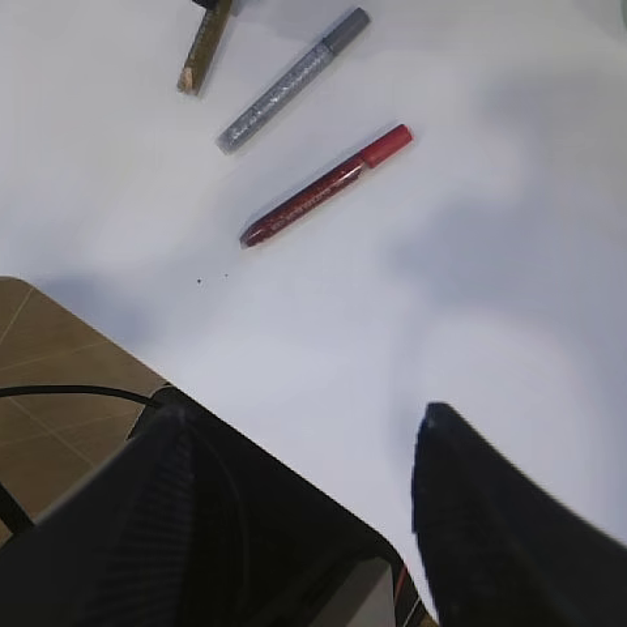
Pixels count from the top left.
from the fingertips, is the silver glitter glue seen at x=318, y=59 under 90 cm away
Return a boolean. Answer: true
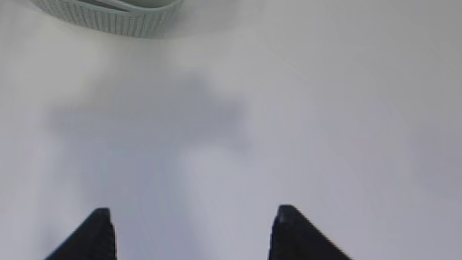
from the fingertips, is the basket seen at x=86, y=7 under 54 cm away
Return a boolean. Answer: true
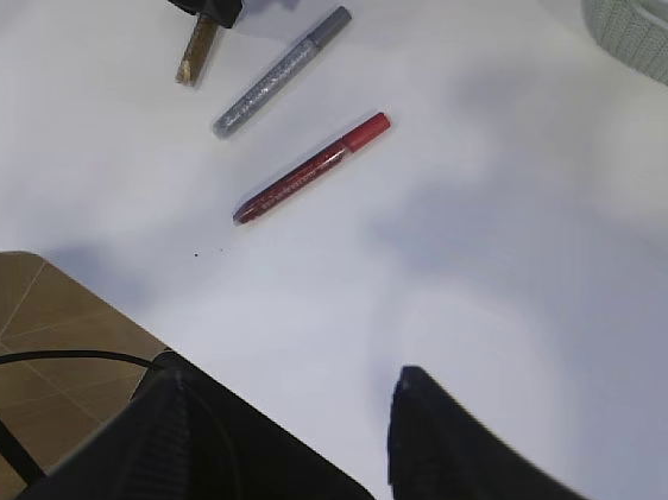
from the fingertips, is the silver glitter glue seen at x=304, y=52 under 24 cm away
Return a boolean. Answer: false
